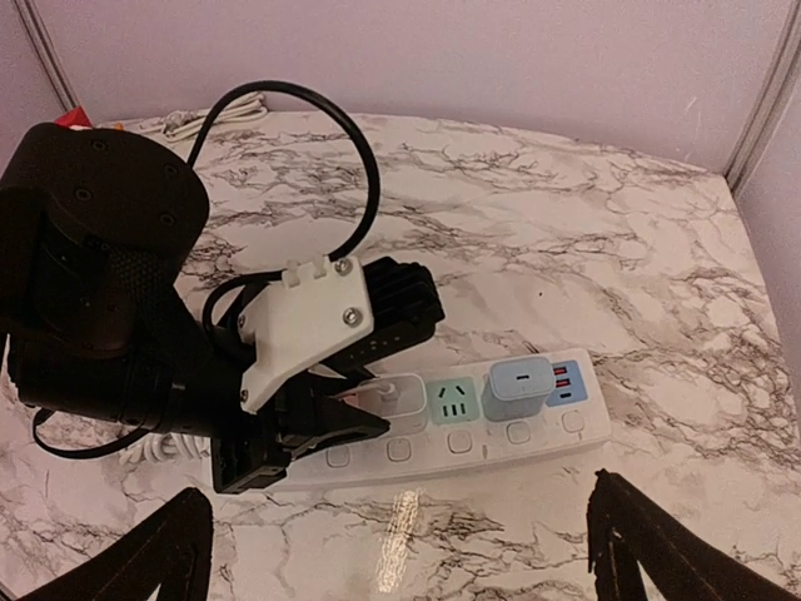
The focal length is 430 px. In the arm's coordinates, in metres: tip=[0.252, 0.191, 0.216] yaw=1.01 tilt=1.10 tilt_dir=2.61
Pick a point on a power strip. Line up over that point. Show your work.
Power strip: pixel (443, 432)
Going straight down, the gripper lands at: (413, 555)
Error right in the image ≈ 0.024 m
Error up in the image ≈ 0.082 m
Image right, in the arm's axes = (cos(yaw), sin(yaw)) = (cos(1.01), sin(1.01)) = (0.532, 0.847)
Image up, in the arm's axes = (-sin(yaw), cos(yaw)) = (-0.847, 0.532)
Move = error right * image right + error up * image up = 0.024 * (0.532, 0.847) + 0.082 * (-0.847, 0.532) = (-0.057, 0.064) m
Goal = tip + move = (0.252, 0.191) + (-0.057, 0.064) = (0.195, 0.255) m
Length of the move = sqrt((-0.057)^2 + 0.064^2) = 0.086 m
Lined up before the move (within 0.02 m)? 0.086 >= 0.02, so no
